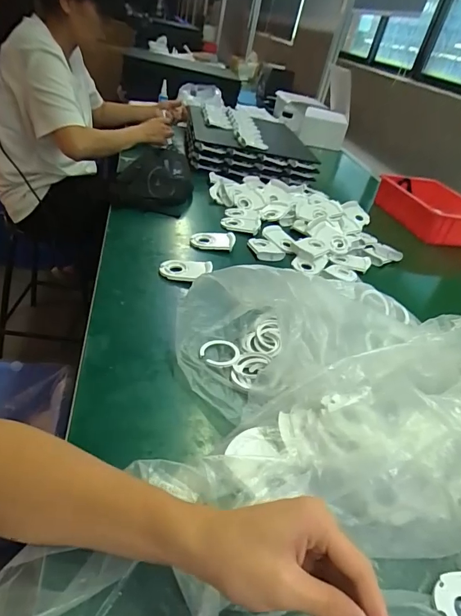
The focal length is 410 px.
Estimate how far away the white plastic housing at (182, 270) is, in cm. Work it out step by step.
Endpoints: (158, 269), (212, 271)
True size ~ 8.8 cm
Size in the image = sqrt((212 - 158)**2 + (271 - 269)**2) = 54 px
Distance from the camera = focal length * true size / size in the image = 410 * 8.8 / 54 = 66.8 cm
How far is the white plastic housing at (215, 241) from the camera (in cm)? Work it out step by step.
Endpoints: (189, 242), (235, 242)
True size ~ 8.9 cm
Size in the image = 235 - 189 = 46 px
Distance from the camera = focal length * true size / size in the image = 410 * 8.9 / 46 = 79.3 cm
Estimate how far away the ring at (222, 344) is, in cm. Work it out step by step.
Endpoints: (198, 354), (240, 354)
True size ~ 5.3 cm
Size in the image = 240 - 198 = 42 px
Distance from the camera = focal length * true size / size in the image = 410 * 5.3 / 42 = 51.7 cm
